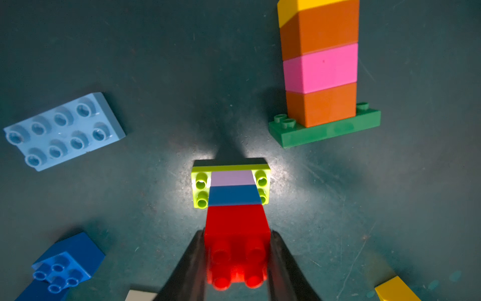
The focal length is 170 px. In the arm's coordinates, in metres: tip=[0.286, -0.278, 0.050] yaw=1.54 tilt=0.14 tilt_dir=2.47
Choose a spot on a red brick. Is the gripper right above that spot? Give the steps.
Red brick: at (236, 229)
Spot straight below the gripper: (234, 197)
Error right in the picture: about -0.002 m
Error up in the picture: about 0.024 m (as if seen from straight overhead; perspective puts the point's pixel below the landing spot)
Picture right, in the arm's axes = (cos(yaw), sin(yaw)) = (cos(1.54), sin(1.54)) = (0.031, 1.000)
Picture up, in the arm's axes = (-sin(yaw), cos(yaw)) = (-1.000, 0.031)
Move = error right * picture right + error up * picture up = -0.002 * (0.031, 1.000) + 0.024 * (-1.000, 0.031) = (-0.024, -0.001) m
New position = tip + move = (0.286, -0.278) + (-0.024, -0.001) = (0.262, -0.279) m
Distance to move = sqrt((-0.024)^2 + (-0.001)^2) = 0.024 m
Lined up (within 0.02 m)? 0.024 >= 0.02, so no
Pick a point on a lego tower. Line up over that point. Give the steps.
Lego tower: at (234, 194)
Spot straight below the gripper: (234, 197)
Error right in the picture: about -0.001 m
Error up in the picture: about 0.025 m
Picture right, in the arm's axes = (cos(yaw), sin(yaw)) = (cos(1.54), sin(1.54)) = (0.031, 1.000)
Picture up, in the arm's axes = (-sin(yaw), cos(yaw)) = (-1.000, 0.031)
Move = error right * picture right + error up * picture up = -0.001 * (0.031, 1.000) + 0.025 * (-1.000, 0.031) = (-0.025, 0.000) m
New position = tip + move = (0.286, -0.278) + (-0.025, 0.000) = (0.261, -0.278) m
Distance to move = sqrt((-0.025)^2 + 0.000^2) = 0.025 m
Lined up before moving (within 0.02 m)? 0.025 >= 0.02, so no
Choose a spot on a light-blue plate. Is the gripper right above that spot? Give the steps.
Light-blue plate: at (62, 130)
Spot straight below the gripper: (234, 197)
Error right in the picture: about -0.100 m
Error up in the picture: about 0.055 m
Picture right, in the arm's axes = (cos(yaw), sin(yaw)) = (cos(1.54), sin(1.54)) = (0.031, 1.000)
Picture up, in the arm's axes = (-sin(yaw), cos(yaw)) = (-1.000, 0.031)
Move = error right * picture right + error up * picture up = -0.100 * (0.031, 1.000) + 0.055 * (-1.000, 0.031) = (-0.058, -0.098) m
New position = tip + move = (0.286, -0.278) + (-0.058, -0.098) = (0.228, -0.376) m
Distance to move = sqrt((-0.058)^2 + (-0.098)^2) = 0.114 m
Lined up (within 0.02 m)? 0.114 >= 0.02, so no
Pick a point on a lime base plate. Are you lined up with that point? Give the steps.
Lime base plate: at (200, 182)
Spot straight below the gripper: (234, 197)
Error right in the picture: about -0.024 m
Error up in the picture: about 0.017 m
Picture right, in the arm's axes = (cos(yaw), sin(yaw)) = (cos(1.54), sin(1.54)) = (0.031, 1.000)
Picture up, in the arm's axes = (-sin(yaw), cos(yaw)) = (-1.000, 0.031)
Move = error right * picture right + error up * picture up = -0.024 * (0.031, 1.000) + 0.017 * (-1.000, 0.031) = (-0.018, -0.023) m
New position = tip + move = (0.286, -0.278) + (-0.018, -0.023) = (0.268, -0.301) m
Distance to move = sqrt((-0.018)^2 + (-0.023)^2) = 0.029 m
Lined up (within 0.02 m)? 0.029 >= 0.02, so no
